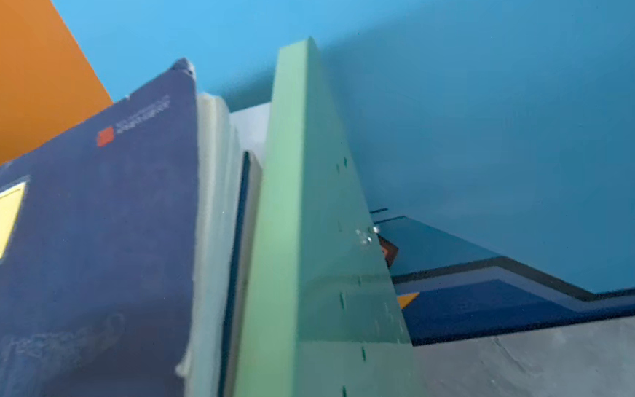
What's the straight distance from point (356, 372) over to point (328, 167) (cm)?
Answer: 6.6 centimeters
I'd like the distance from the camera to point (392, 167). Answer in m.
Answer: 0.396 meters
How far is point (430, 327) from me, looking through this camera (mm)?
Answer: 509 millimeters
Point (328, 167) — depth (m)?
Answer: 0.189 meters
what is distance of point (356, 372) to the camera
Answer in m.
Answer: 0.170 meters
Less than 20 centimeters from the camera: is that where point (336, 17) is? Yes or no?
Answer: No
